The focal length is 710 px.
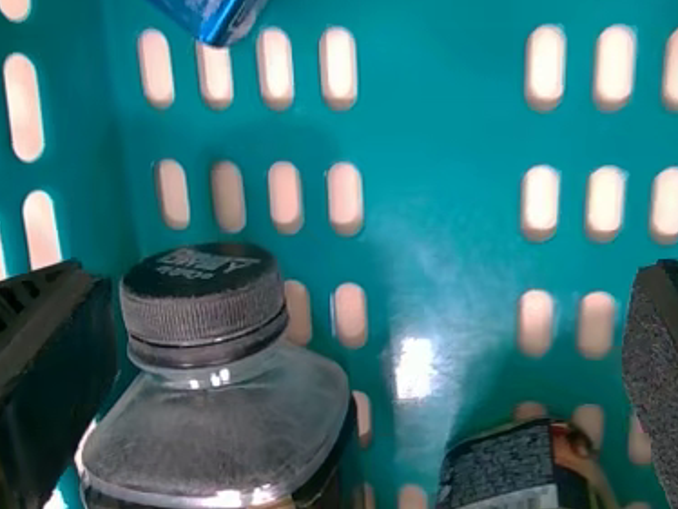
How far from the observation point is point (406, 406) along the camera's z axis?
0.743 feet

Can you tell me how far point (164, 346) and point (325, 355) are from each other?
64mm

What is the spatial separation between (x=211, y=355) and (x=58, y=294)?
0.07m

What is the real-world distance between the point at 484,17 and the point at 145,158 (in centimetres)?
10.7

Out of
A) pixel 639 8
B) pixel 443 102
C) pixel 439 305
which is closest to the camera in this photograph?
pixel 639 8

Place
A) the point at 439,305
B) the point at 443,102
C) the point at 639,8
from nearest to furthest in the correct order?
the point at 639,8, the point at 443,102, the point at 439,305

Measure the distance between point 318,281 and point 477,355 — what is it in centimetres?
5.4

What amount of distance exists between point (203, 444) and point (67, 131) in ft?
0.29

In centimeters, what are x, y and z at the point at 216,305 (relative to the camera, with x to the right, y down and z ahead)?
(-2.8, 1.2, 17.3)

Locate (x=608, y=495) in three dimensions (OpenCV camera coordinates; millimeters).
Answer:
(75, 67, 192)

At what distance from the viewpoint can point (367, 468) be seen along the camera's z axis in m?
0.24

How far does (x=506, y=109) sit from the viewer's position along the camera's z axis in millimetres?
186

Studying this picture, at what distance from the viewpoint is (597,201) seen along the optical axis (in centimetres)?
18.9

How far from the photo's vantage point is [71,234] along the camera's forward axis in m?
0.20

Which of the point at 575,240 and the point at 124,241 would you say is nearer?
the point at 575,240

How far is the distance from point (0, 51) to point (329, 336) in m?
0.12

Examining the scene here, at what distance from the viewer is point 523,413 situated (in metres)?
0.22

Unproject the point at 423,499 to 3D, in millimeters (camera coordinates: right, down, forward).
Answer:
(28, 82, 238)

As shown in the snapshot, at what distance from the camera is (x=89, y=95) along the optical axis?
0.20m

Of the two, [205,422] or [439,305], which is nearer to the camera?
[205,422]

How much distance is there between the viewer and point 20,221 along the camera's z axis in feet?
0.60

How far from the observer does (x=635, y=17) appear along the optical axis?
6.69 inches

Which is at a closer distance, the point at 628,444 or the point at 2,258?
the point at 2,258
